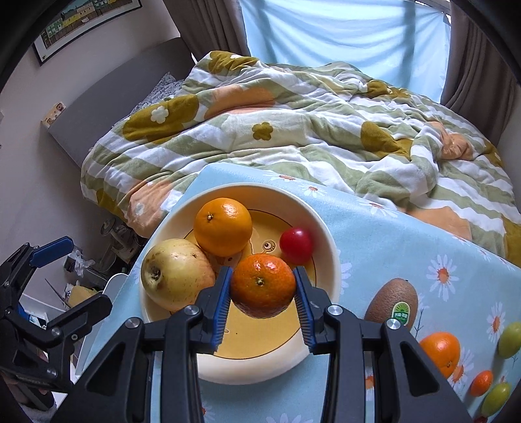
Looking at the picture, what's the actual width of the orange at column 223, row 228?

5.5 cm

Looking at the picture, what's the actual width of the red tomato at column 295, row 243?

2.8 cm

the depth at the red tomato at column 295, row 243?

17.7 cm

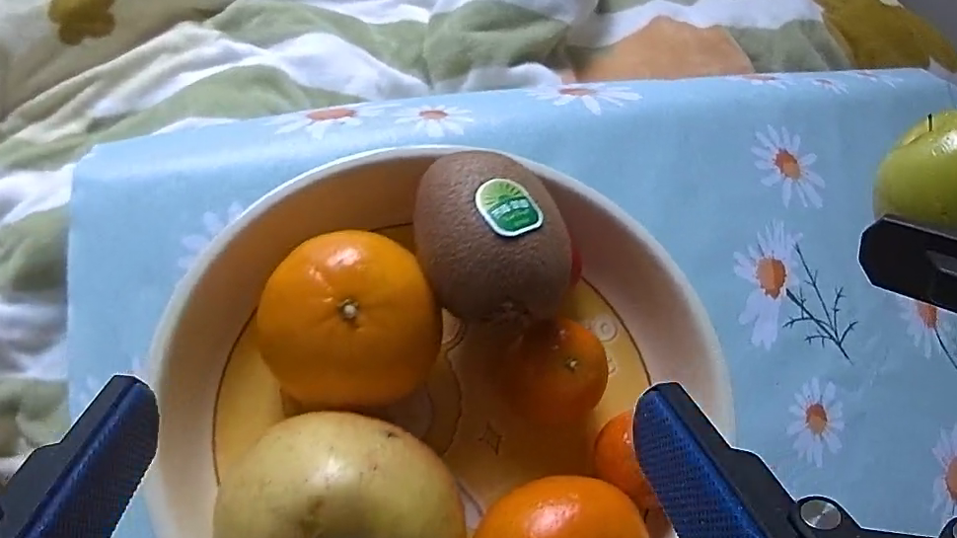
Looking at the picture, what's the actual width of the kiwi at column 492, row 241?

4.8 cm

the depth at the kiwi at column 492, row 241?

17.6 cm

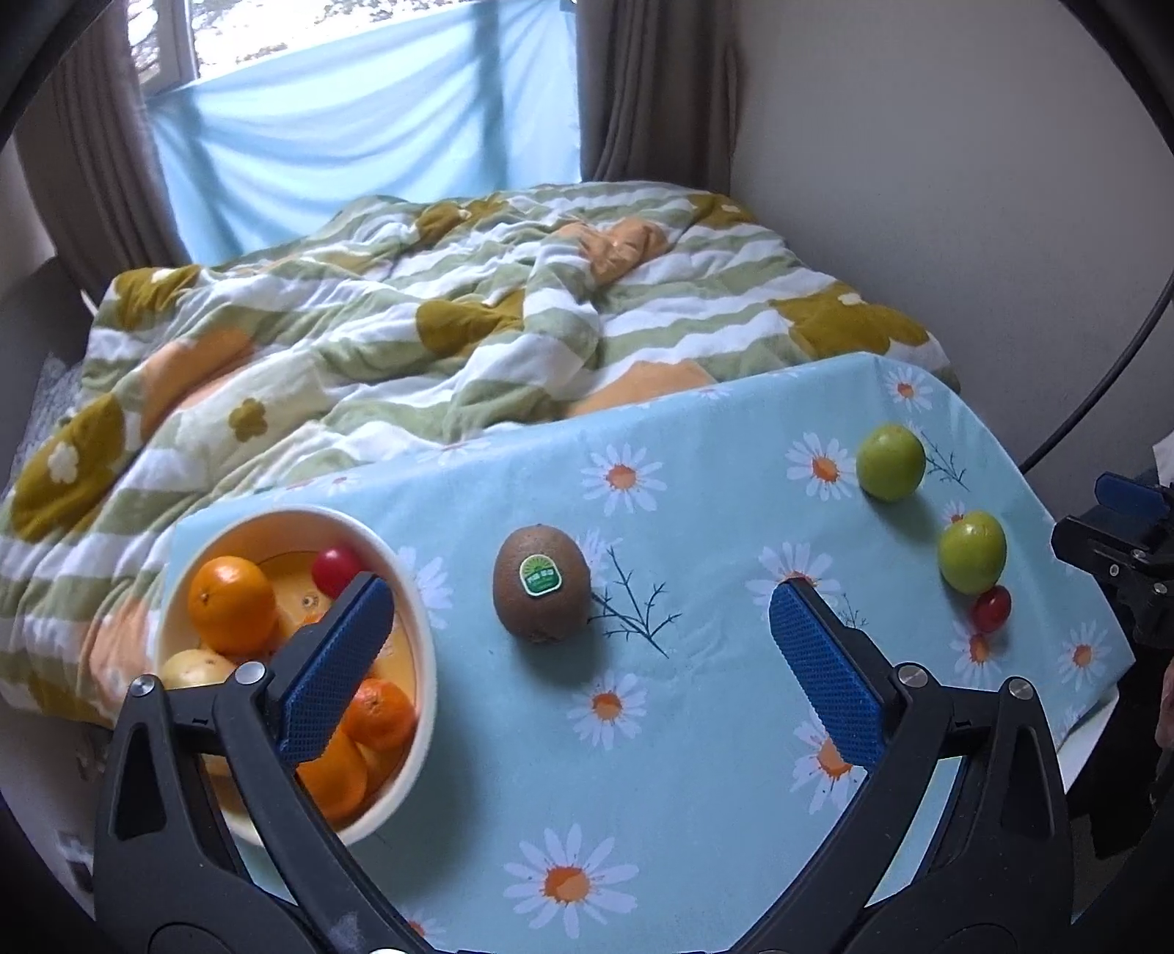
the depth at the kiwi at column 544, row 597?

20.3 cm

